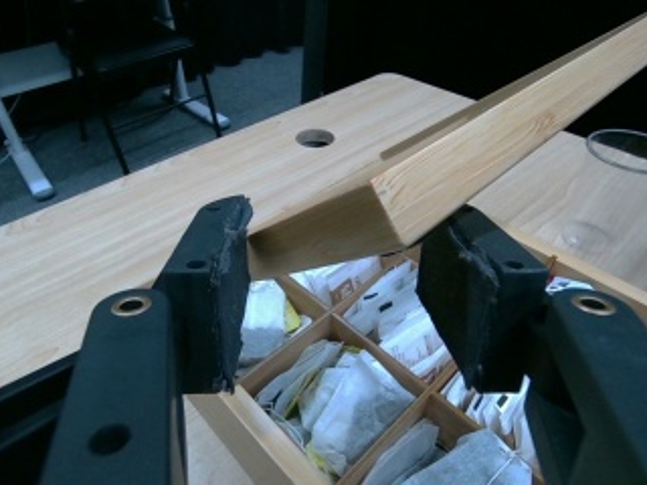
(1) Do you have the lid in sight?
Solution: yes
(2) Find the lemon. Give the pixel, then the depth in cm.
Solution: I don't see any lemon in this image.
